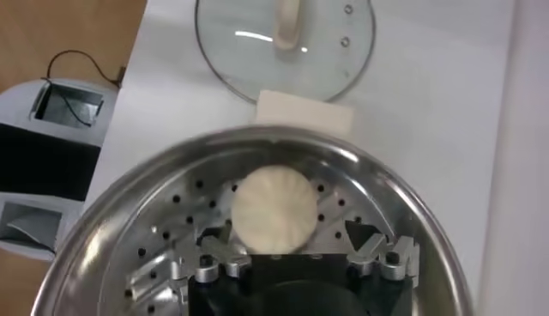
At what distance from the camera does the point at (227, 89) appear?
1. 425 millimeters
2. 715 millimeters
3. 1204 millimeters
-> 1
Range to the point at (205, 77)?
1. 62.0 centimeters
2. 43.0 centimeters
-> 2
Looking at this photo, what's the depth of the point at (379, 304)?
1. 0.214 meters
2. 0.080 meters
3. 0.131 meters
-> 3
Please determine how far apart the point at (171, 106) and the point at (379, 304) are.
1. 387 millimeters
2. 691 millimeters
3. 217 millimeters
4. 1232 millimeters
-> 1
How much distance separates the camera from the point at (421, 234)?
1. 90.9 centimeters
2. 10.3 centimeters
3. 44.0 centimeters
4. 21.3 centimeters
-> 4
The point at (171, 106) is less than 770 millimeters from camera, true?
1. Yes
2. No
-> 1
